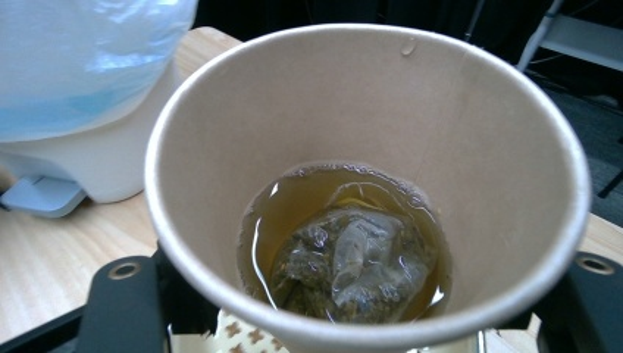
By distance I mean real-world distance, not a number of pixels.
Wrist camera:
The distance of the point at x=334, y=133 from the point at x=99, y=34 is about 202 mm.
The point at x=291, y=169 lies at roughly 141 mm from the camera.
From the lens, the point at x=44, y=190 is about 315 mm away.
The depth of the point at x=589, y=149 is 1431 mm.
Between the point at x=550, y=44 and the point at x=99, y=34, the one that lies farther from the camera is the point at x=550, y=44.
